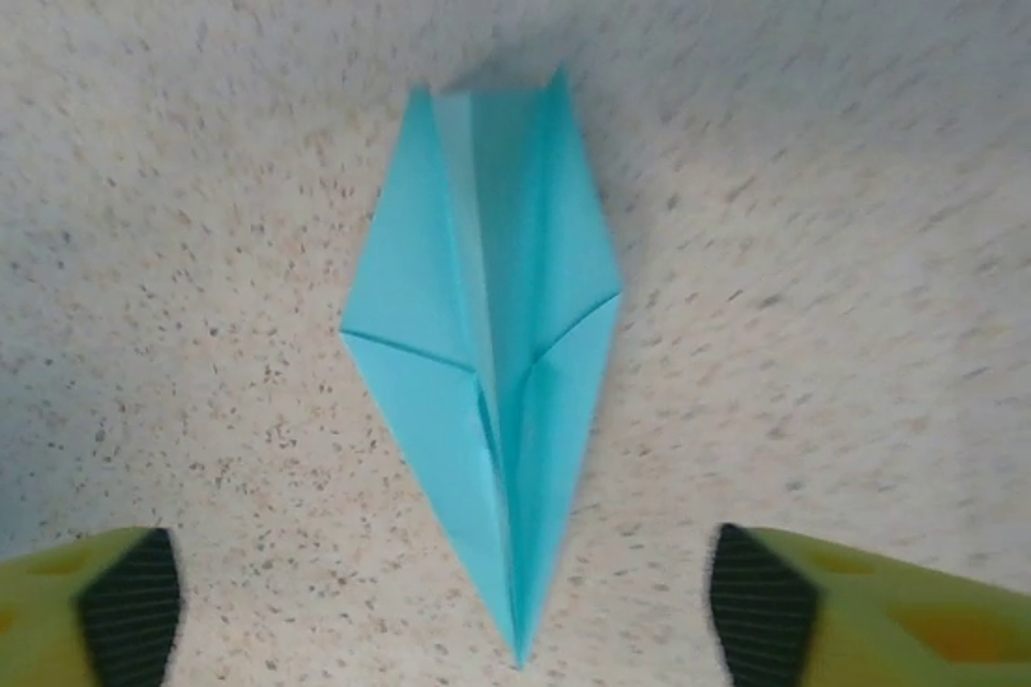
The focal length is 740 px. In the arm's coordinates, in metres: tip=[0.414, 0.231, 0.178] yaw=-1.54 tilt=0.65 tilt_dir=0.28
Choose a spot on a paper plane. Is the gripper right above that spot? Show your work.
Paper plane: at (489, 397)
Going straight down, the gripper lands at: (528, 475)
Offset right in the picture: about -0.011 m
Offset up in the picture: about 0.024 m
Picture right, in the arm's axes = (cos(yaw), sin(yaw)) = (cos(-1.54), sin(-1.54)) = (0.031, -1.000)
Picture up, in the arm's axes = (-sin(yaw), cos(yaw)) = (1.000, 0.031)
Move = offset right * picture right + offset up * picture up = -0.011 * (0.031, -1.000) + 0.024 * (1.000, 0.031) = (0.024, 0.012) m
Target = tip + move = (0.414, 0.231) + (0.024, 0.012) = (0.438, 0.243) m
Length of the move = sqrt(0.024^2 + 0.012^2) = 0.027 m
Lined up (within 0.02 m)? 0.027 >= 0.02, so no
